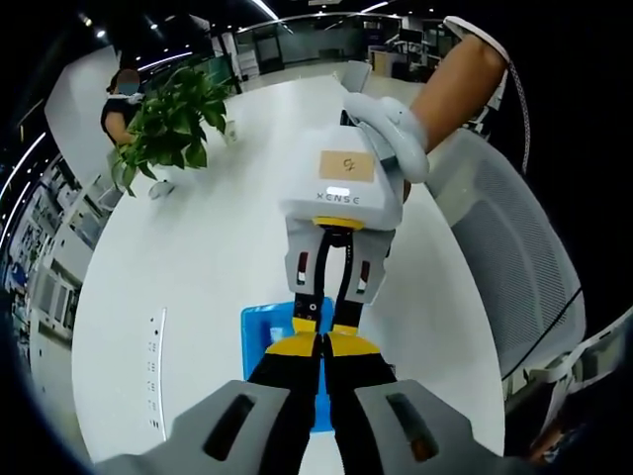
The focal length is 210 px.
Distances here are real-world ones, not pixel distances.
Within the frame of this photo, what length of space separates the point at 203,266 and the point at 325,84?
4.124 feet

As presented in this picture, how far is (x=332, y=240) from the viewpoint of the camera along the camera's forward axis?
0.170 metres

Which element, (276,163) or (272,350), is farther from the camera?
(276,163)

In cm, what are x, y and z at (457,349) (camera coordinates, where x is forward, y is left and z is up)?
(22.4, -19.9, -16.2)

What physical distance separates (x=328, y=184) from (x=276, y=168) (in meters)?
0.461

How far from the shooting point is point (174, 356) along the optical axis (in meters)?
0.257

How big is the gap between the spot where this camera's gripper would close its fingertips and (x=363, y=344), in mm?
32

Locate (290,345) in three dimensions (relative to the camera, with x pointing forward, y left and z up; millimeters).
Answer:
(91, 15, -52)

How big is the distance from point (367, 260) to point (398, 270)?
0.183 metres

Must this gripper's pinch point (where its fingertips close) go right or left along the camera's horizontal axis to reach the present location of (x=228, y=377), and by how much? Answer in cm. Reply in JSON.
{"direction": "left", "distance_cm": 14.0}

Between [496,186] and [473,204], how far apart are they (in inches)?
3.12

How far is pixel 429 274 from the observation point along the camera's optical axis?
11.83 inches

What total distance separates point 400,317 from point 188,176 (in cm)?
71.5

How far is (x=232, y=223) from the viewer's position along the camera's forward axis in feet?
1.372

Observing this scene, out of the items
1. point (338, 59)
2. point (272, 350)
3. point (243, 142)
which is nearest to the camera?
point (272, 350)

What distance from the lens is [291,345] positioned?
0.091 m

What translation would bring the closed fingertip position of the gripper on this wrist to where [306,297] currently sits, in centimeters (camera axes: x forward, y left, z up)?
(4.9, 1.5, 1.1)

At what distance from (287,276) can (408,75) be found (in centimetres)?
555.2

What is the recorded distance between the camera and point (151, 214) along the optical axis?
0.502 meters

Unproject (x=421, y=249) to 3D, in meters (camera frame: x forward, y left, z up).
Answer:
(0.329, -0.174, -0.019)

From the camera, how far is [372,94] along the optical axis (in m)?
2.853

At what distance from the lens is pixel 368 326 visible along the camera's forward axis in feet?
0.888

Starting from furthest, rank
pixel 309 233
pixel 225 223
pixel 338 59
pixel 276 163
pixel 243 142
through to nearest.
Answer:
pixel 338 59
pixel 243 142
pixel 276 163
pixel 225 223
pixel 309 233

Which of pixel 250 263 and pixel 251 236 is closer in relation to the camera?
pixel 250 263

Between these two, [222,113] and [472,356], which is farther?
[222,113]

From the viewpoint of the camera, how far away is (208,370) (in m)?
0.246

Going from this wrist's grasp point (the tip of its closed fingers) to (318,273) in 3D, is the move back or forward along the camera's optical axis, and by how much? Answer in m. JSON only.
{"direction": "forward", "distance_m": 0.053}
